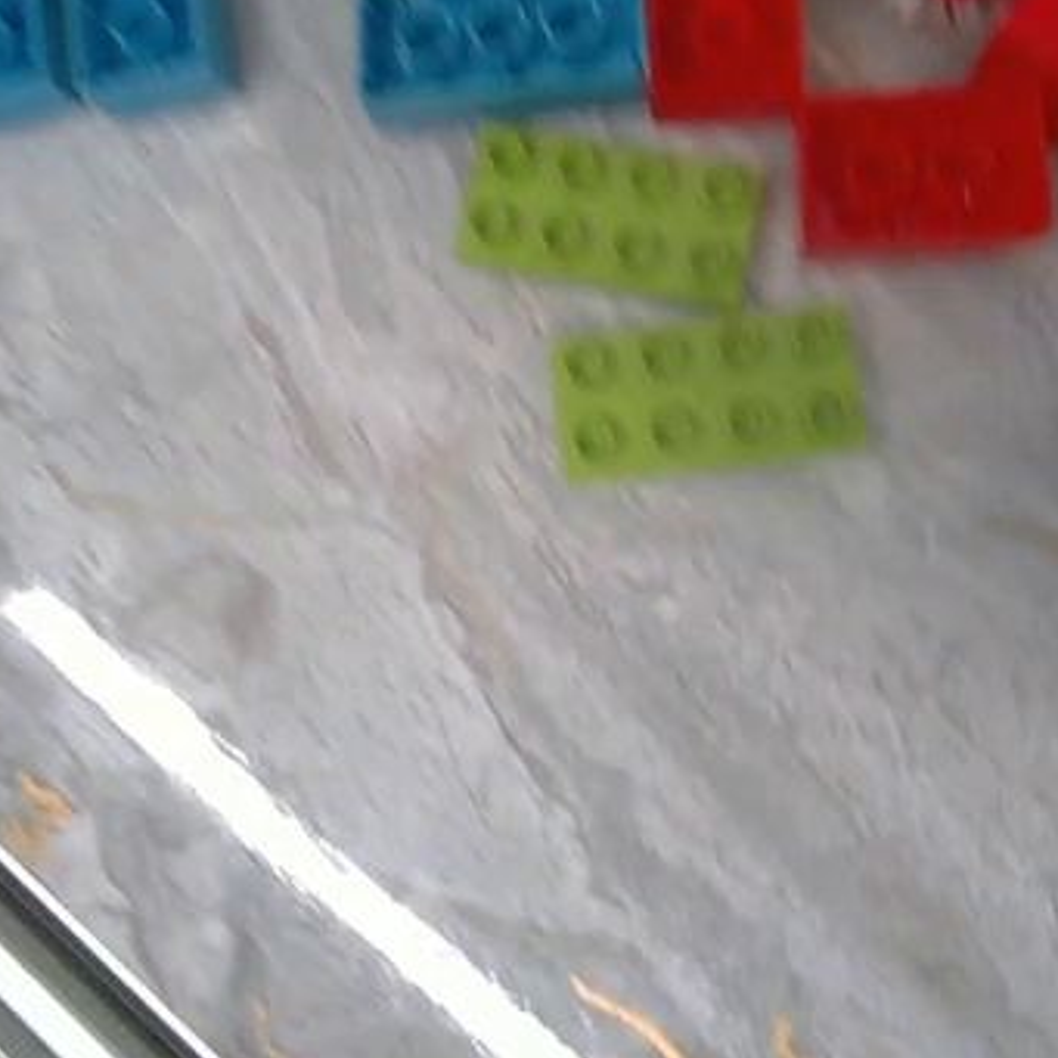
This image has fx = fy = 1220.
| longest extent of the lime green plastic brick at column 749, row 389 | 6.4 centimetres |
